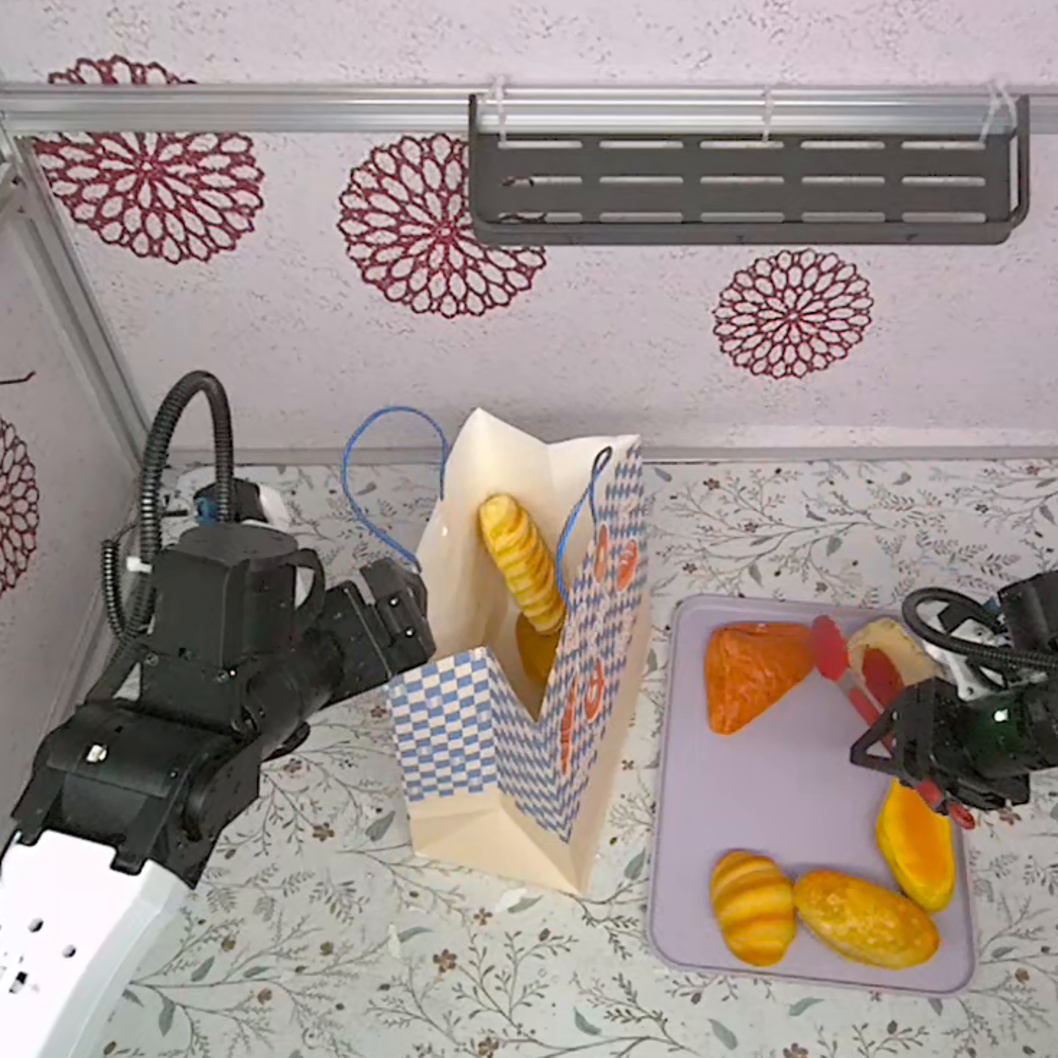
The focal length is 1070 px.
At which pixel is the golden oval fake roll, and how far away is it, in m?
(860, 921), 0.843 m
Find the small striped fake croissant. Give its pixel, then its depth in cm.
(754, 901), 86.6 cm
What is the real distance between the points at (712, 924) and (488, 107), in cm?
71.6
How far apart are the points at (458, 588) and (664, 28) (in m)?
0.507
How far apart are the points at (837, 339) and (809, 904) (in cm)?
61.8
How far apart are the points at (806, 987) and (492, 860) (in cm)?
27.4
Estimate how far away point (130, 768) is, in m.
0.470
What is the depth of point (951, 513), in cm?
119.1
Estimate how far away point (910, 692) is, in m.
0.771
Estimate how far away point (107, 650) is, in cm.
110.0
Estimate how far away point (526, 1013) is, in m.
0.851
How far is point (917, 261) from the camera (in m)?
1.102
